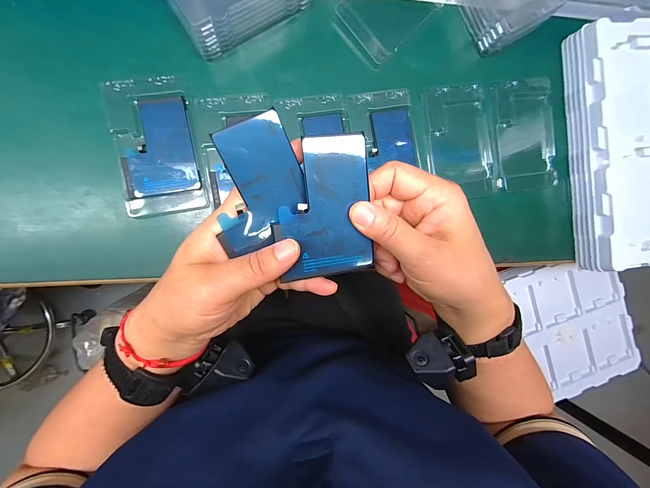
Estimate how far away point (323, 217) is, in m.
0.182
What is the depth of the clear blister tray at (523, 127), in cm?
34.0
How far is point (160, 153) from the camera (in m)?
0.270
